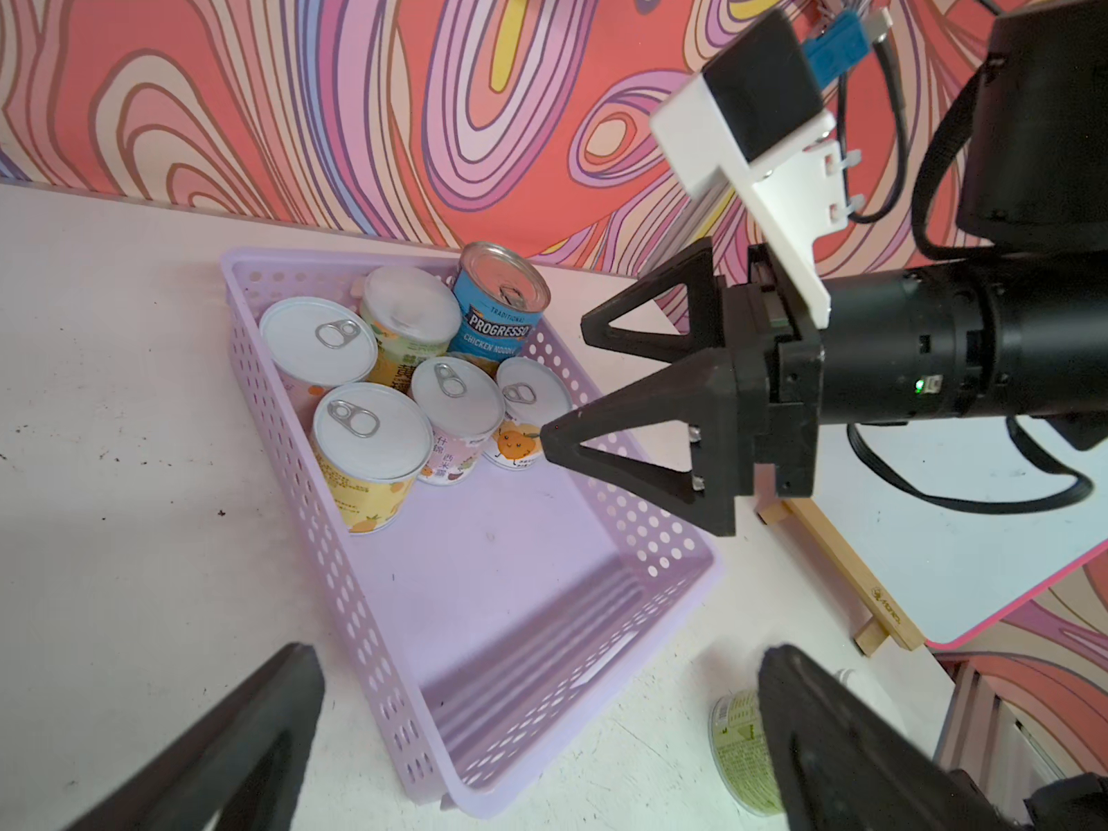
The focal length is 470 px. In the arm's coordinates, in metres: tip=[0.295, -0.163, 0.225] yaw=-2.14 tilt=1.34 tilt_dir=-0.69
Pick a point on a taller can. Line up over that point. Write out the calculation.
Taller can: at (494, 324)
Spot straight below the gripper: below the image
Gap right in the image ≈ 0.018 m
Gap up in the image ≈ 0.288 m
Image right, in the arm's axes = (cos(yaw), sin(yaw)) = (cos(-2.14), sin(-2.14)) = (-0.539, -0.842)
Image up, in the arm's axes = (-sin(yaw), cos(yaw)) = (0.842, -0.539)
Move = gap right × image right + gap up × image up = 0.018 × (-0.539, -0.842) + 0.288 × (0.842, -0.539) = (0.233, -0.170) m
Target = tip + move = (0.295, -0.163) + (0.233, -0.170) = (0.528, -0.333) m
Length of the move = √(0.233² + (-0.170)²) = 0.288 m
Lined up to begin with (within 0.02 m)? 0.288 ≥ 0.02, so no
